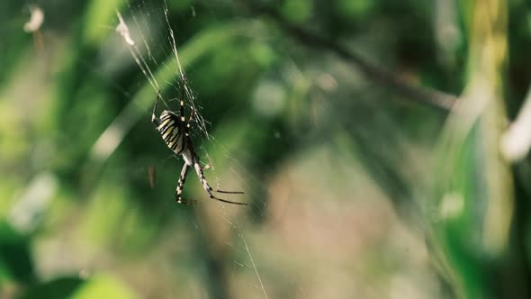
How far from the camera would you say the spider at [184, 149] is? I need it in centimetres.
25 centimetres.
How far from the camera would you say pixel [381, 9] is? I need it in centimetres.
38 centimetres.
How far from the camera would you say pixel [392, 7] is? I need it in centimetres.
37 centimetres.
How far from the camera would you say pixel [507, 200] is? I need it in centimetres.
22 centimetres.
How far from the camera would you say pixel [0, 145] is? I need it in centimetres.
38 centimetres.
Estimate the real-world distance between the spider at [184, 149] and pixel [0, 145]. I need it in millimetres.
153 millimetres.
